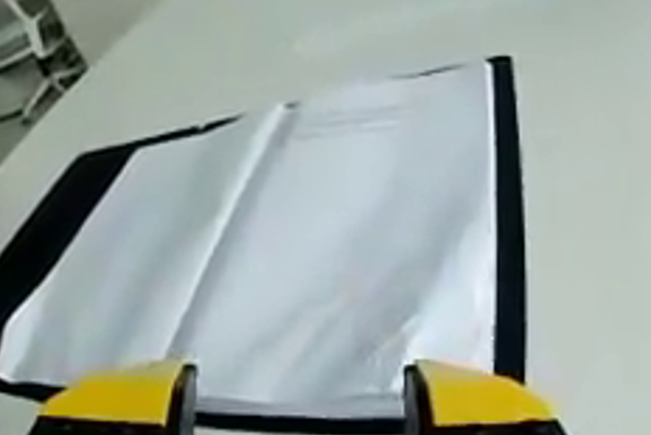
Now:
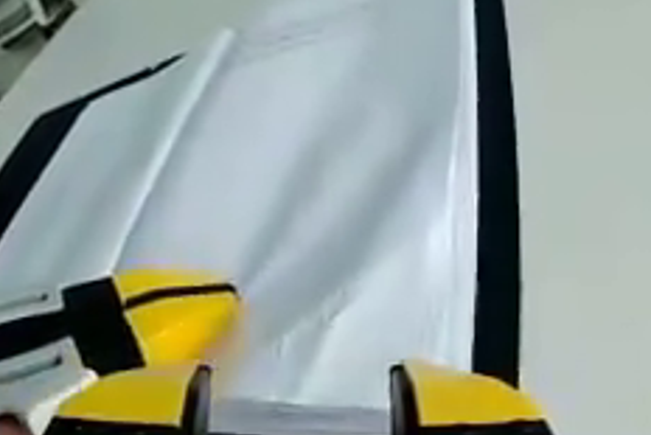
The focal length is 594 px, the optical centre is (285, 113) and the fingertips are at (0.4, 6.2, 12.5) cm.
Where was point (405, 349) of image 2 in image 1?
[424, 357]
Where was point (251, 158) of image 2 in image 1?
[311, 223]
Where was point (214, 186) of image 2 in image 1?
[280, 244]
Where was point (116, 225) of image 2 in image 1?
[187, 270]
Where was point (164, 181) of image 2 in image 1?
[228, 237]
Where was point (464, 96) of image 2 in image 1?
[486, 186]
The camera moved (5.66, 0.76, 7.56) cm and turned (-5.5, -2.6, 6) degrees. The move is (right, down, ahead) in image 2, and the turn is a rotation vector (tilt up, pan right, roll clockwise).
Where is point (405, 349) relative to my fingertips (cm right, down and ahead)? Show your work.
Match in image 1: (424, 357)
Lens distortion: too large to triangulate
Depth ≈ 17.0 cm
Right of the camera ≈ 3.7 cm
Down from the camera ≈ 7.3 cm
Offset = (right, down, depth) - fingertips = (3.7, 7.3, 17.0) - (0.4, 6.2, 12.5) = (3.3, 1.1, 4.5) cm
Between the fingers? no
